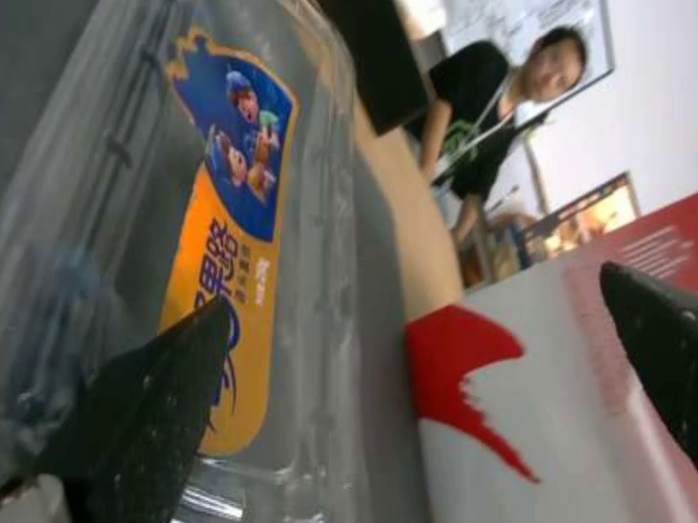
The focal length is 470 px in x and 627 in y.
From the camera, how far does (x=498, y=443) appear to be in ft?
1.06

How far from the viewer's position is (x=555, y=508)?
287mm

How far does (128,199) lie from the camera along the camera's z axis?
0.539ft

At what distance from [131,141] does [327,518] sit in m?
0.15

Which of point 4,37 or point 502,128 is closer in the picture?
point 4,37

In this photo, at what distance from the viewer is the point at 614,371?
29.8 cm

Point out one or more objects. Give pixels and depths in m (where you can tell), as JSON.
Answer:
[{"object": "bag", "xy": [585, 406], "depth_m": 0.300}, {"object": "lid", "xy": [232, 224]}]

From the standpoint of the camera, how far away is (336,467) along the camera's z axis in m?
0.24

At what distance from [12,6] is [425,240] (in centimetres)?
53.8

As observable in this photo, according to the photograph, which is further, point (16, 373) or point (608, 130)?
point (608, 130)

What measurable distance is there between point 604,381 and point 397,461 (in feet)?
0.47

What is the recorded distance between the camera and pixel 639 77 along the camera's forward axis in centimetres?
258.4

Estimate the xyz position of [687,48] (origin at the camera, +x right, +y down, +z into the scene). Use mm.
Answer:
(1908, -904, 2496)

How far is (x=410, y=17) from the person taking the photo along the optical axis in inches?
20.45

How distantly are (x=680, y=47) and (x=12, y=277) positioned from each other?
3199 mm

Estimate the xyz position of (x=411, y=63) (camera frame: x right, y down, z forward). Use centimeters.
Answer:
(6.8, -16.4, 50.8)

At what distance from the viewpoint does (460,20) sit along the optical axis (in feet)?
8.25

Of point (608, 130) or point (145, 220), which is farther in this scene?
point (608, 130)
